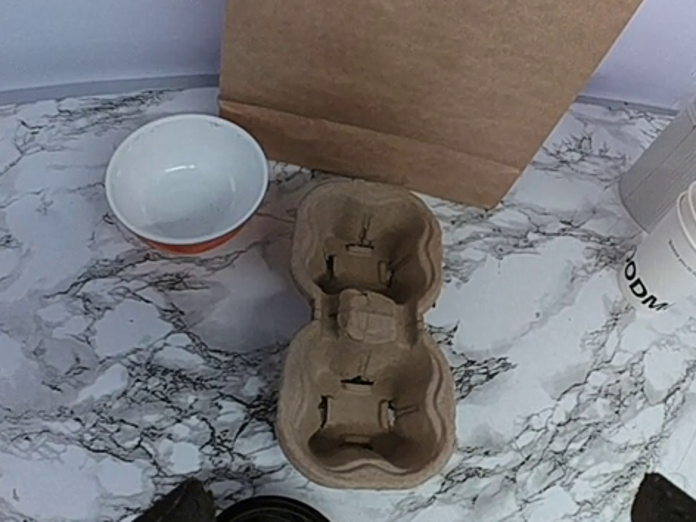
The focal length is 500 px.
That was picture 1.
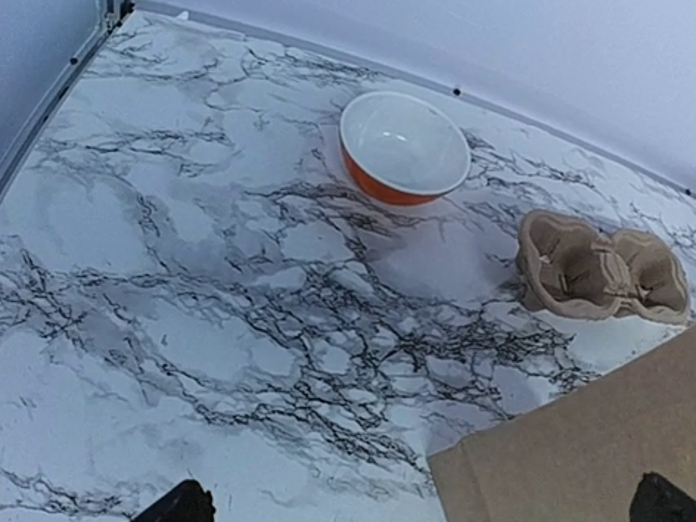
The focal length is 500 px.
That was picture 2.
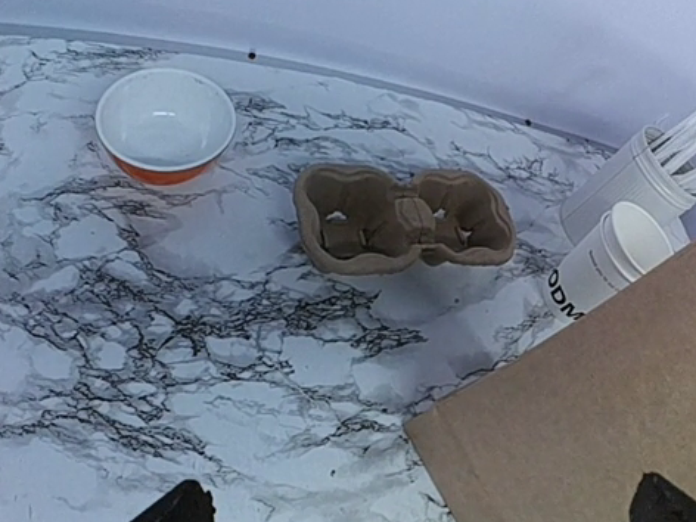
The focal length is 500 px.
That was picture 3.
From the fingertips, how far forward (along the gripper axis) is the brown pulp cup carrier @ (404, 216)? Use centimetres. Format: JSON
{"estimate_cm": 33.7}
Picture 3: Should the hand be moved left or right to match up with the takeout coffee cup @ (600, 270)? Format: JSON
{"estimate": "right"}
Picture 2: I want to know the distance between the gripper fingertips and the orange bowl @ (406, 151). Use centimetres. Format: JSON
{"estimate_cm": 38.7}
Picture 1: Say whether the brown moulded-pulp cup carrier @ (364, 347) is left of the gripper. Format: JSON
{"estimate": true}
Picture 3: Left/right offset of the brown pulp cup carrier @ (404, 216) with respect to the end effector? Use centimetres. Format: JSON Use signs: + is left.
{"left_cm": 1.2}
